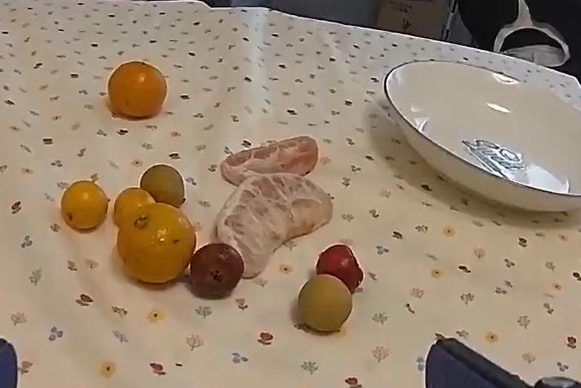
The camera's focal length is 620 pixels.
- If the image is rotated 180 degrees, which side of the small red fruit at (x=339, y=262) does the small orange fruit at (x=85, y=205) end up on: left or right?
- Right
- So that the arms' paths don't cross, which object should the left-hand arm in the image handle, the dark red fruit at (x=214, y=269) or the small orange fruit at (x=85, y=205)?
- The small orange fruit
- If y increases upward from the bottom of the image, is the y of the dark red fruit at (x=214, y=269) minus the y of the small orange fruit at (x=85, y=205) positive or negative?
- Negative
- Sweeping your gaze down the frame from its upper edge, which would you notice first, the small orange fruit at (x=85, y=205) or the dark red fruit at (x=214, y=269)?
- The small orange fruit
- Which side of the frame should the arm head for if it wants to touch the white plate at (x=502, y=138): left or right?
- Right
